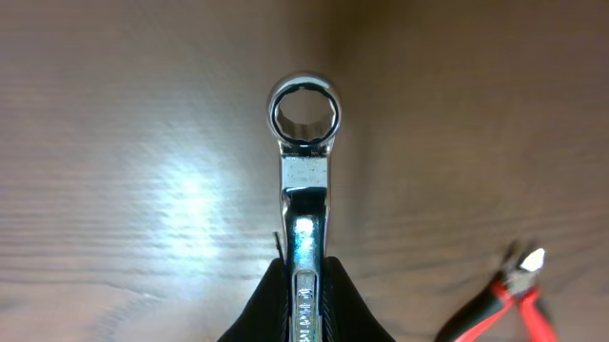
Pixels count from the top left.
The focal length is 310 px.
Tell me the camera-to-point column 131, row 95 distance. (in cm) 14.3 cm
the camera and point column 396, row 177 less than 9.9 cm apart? no
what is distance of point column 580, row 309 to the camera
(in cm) 20.6 cm
